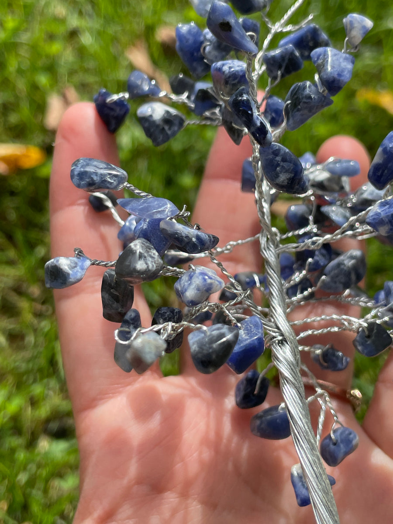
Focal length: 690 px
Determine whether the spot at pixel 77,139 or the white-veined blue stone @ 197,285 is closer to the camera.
Going with the white-veined blue stone @ 197,285.

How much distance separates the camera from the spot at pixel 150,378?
Its depth is about 17.7cm.

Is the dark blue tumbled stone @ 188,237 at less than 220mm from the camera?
Yes.

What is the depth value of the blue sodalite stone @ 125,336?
Roughly 14.6cm from the viewpoint.

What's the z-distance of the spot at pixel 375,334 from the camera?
Estimated at 16.1cm.

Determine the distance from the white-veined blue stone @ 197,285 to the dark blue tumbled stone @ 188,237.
It's about 1.0cm.

